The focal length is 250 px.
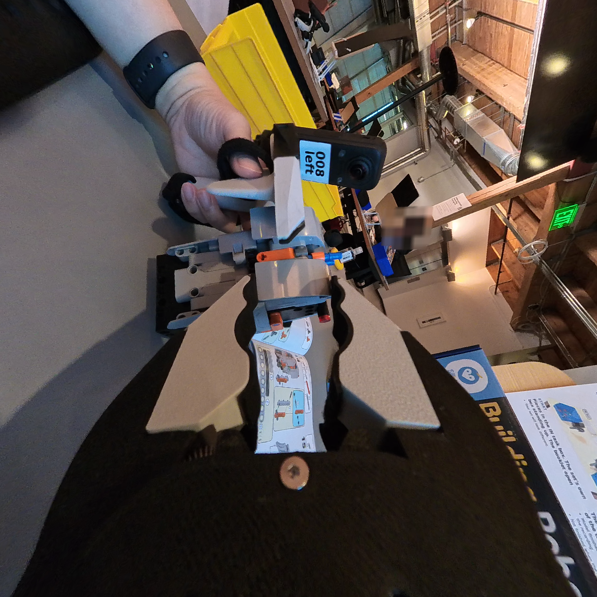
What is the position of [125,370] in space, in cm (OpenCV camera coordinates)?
(-10.5, 4.4, 15.3)

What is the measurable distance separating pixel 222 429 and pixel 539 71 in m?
3.636

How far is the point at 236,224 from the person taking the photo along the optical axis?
0.222 m

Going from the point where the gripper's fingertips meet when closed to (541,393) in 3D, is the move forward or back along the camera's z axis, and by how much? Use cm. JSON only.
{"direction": "forward", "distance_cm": 22.2}

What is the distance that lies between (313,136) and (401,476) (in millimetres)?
254

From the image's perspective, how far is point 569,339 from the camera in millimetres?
4512

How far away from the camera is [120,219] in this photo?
18.2 centimetres

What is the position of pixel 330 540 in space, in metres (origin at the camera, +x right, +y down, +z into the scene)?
(0.005, 0.040, 0.042)

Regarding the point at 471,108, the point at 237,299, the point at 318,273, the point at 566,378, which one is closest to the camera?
the point at 237,299

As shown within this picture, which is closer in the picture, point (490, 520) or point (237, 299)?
point (490, 520)

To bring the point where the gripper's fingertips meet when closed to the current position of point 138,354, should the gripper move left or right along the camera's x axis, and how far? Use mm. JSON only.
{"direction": "left", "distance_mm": 102}

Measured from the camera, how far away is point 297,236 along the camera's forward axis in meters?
0.152

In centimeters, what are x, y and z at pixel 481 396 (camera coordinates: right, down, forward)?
(21.7, 11.6, 29.6)

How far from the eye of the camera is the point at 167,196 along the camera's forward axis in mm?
219

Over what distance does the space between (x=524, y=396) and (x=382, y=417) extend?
1.516 feet

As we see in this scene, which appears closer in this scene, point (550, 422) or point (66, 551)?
point (66, 551)

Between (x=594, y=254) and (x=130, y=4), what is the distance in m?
5.012

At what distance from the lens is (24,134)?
0.145m

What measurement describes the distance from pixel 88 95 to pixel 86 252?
0.134 metres

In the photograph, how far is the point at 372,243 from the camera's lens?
259.8 cm

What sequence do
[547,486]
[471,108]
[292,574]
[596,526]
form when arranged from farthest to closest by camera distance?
[471,108] → [596,526] → [547,486] → [292,574]

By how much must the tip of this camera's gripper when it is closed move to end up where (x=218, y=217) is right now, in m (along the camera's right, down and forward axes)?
(-0.065, -0.054, 0.055)

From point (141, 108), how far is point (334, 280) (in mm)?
263

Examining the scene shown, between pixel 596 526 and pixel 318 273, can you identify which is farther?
pixel 596 526

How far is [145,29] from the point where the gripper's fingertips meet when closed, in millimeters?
214

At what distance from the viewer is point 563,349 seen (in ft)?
14.456

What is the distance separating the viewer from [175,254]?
0.179 meters
